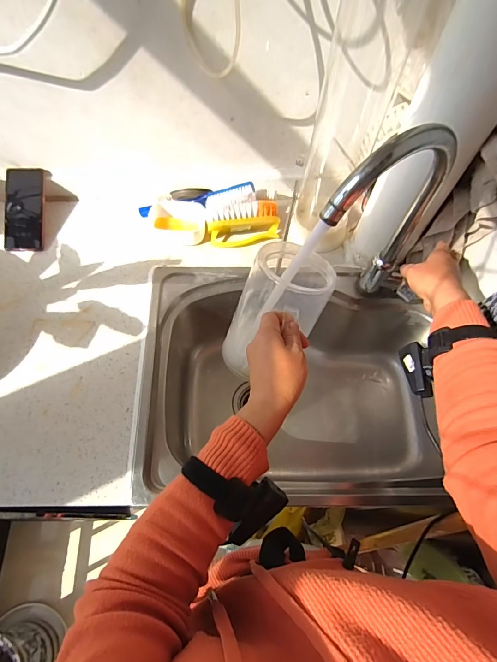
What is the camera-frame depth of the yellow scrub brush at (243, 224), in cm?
66.8
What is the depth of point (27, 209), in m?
0.678
